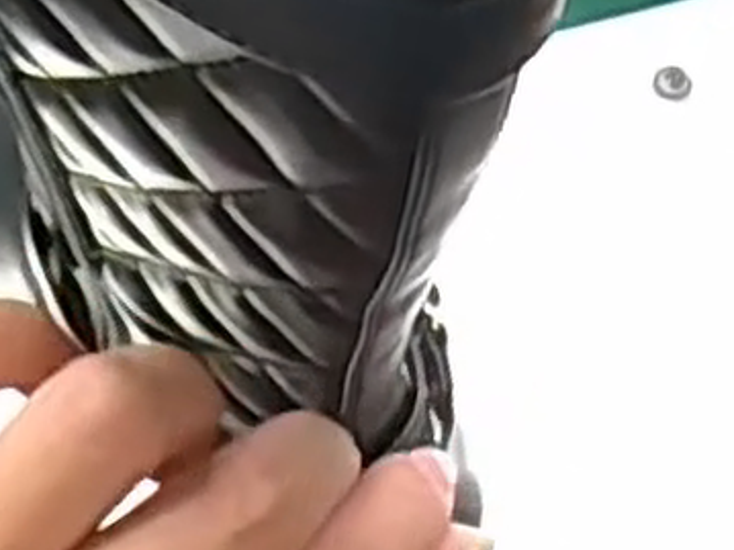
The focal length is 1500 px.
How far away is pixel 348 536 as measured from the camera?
0.748 ft

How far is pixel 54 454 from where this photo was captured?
0.204m

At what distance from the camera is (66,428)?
204 mm

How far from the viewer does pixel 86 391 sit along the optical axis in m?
0.205

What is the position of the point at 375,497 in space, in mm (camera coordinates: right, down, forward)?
(1, 35, 236)

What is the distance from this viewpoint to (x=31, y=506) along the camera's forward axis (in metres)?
0.203

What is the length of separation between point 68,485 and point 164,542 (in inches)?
0.60

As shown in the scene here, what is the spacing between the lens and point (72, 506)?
0.205 meters

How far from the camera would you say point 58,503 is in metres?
0.204

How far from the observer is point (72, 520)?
0.677 feet

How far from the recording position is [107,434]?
0.205 meters

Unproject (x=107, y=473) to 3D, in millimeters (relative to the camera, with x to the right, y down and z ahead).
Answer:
(-35, 27, 207)

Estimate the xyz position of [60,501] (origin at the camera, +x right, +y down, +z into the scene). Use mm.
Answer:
(-41, 30, 204)
